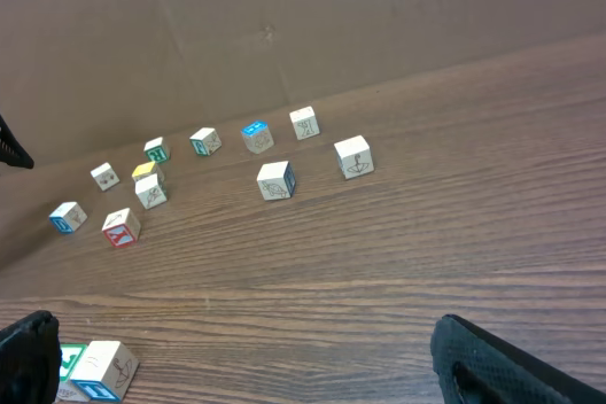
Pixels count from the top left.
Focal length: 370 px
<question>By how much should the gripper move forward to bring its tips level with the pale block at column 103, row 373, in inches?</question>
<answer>Around 4.3 in</answer>
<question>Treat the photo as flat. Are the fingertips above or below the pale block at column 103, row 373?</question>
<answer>Above</answer>
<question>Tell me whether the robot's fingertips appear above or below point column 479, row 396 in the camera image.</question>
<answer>Above</answer>
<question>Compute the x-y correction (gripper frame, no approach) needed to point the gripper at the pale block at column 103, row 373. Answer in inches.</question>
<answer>Left: 4.2 in; down: 5.8 in</answer>
